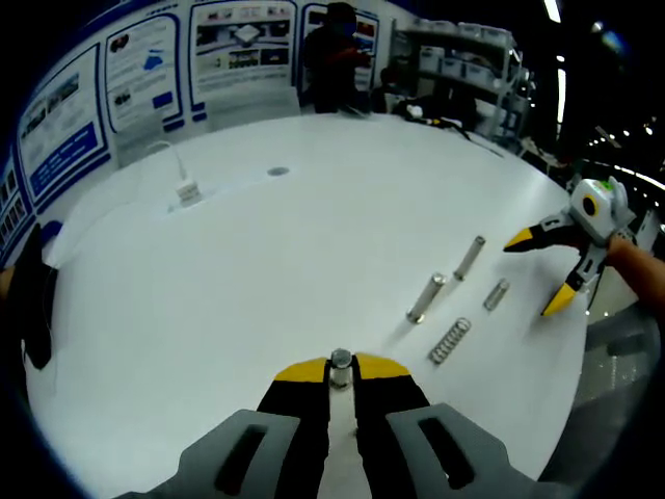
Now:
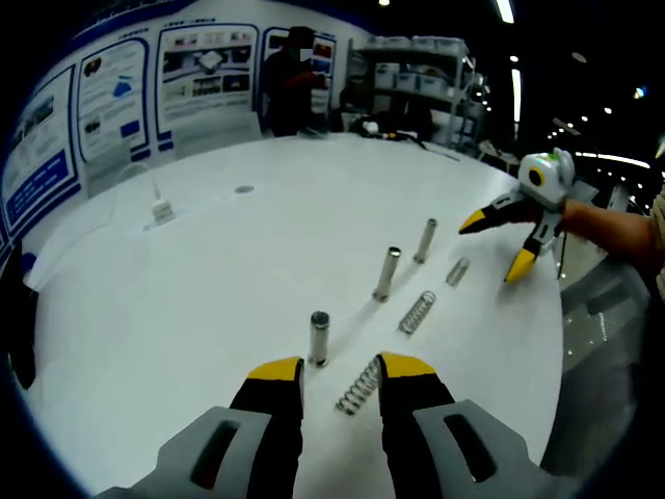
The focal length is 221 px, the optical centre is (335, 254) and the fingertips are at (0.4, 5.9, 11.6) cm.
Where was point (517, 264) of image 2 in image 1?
[557, 299]
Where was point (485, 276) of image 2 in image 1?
[522, 301]
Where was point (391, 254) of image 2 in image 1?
[434, 280]
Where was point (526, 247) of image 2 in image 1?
[568, 282]
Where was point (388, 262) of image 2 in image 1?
[429, 287]
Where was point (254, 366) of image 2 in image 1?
[281, 368]
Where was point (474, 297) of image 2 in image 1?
[508, 326]
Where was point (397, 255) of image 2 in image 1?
[441, 282]
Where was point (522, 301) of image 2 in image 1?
[552, 336]
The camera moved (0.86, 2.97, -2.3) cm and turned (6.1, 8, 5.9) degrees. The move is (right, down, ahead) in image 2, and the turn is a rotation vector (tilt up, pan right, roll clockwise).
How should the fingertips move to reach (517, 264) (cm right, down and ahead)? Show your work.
Match in image 1: (557, 299)
Lens distortion: too large to triangulate
Depth ≈ 19.0 cm
Right of the camera ≈ 20.9 cm
Down from the camera ≈ 1.2 cm
From the fingertips = (right, down, depth) - fingertips = (20.9, 1.2, 19.0) - (0.4, 5.9, 11.6) = (20.5, -4.7, 7.4) cm
Between the fingers? no
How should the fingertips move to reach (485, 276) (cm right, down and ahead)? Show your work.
Match in image 1: (522, 301)
Lens distortion: too large to triangulate
Depth ≈ 25.1 cm
Right of the camera ≈ 20.5 cm
Down from the camera ≈ 2.9 cm
From the fingertips = (right, down, depth) - fingertips = (20.5, 2.9, 25.1) - (0.4, 5.9, 11.6) = (20.1, -3.0, 13.5) cm
Between the fingers? no
